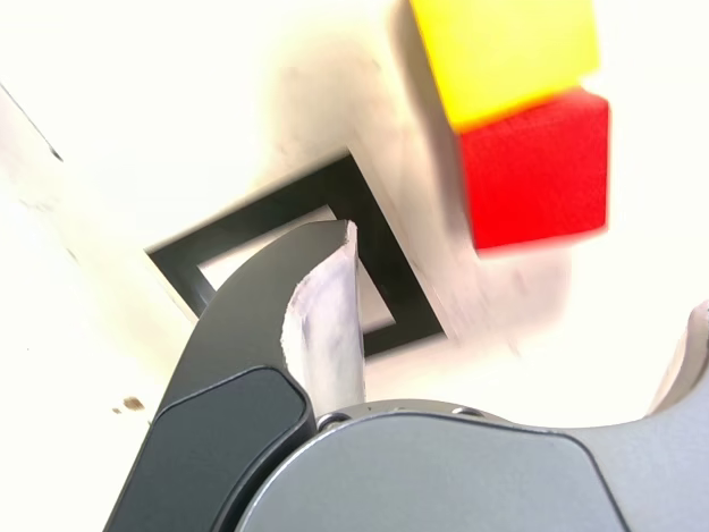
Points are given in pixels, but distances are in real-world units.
Distance from the spot at (546, 376) to the spot at (626, 25)? Answer: 149 mm.
Estimate the distance between the camera and the spot at (432, 273). Answer: 192 mm.
Where in the image can you see a yellow cube? Answer: (501, 48)
Give a pixel on the red cube, and its distance along the optical axis in mm. Answer: (536, 166), 125 mm
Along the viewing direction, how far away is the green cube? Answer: Not in this picture.
